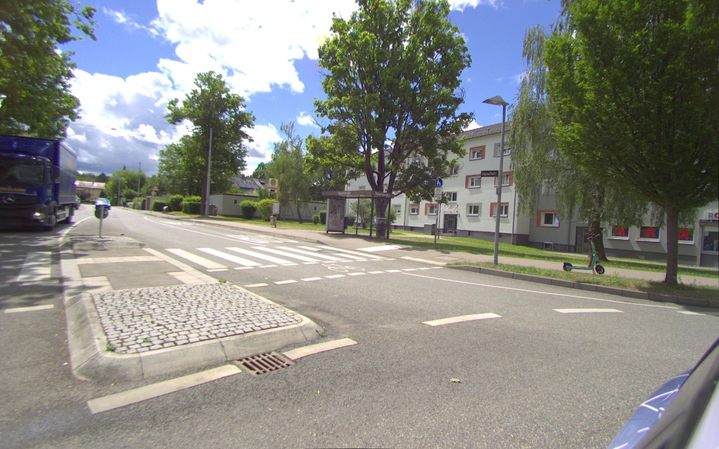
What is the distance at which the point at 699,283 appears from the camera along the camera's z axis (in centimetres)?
1005

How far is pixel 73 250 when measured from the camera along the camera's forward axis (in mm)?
10543

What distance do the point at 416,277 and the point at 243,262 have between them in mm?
4604

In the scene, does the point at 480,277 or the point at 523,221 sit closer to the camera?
the point at 480,277

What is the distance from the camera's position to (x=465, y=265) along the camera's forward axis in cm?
1155

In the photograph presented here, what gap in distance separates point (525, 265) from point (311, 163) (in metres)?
15.6

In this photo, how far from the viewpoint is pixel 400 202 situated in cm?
4819

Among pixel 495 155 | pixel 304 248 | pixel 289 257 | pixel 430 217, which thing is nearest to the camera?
pixel 289 257

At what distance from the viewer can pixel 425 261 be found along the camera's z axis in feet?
41.6

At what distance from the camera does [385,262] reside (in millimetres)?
11521

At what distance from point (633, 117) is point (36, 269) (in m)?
13.7

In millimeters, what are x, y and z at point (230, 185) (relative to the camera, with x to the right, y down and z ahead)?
(-20753, -5604, 62167)

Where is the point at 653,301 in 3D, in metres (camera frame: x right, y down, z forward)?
(6.38, 1.66, 7.93)

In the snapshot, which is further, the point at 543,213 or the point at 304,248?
the point at 543,213

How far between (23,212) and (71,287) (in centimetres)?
1223

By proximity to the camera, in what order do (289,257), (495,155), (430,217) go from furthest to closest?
(430,217) → (495,155) → (289,257)

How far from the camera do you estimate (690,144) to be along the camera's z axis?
9051mm

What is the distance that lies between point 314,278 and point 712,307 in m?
8.24

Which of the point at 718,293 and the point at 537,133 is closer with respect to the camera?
the point at 718,293

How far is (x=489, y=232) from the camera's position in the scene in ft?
117

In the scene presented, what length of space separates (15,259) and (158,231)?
9574mm

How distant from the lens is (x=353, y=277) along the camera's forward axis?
8.64 meters

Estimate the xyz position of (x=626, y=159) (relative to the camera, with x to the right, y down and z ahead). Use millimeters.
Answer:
(6874, -1469, 9410)
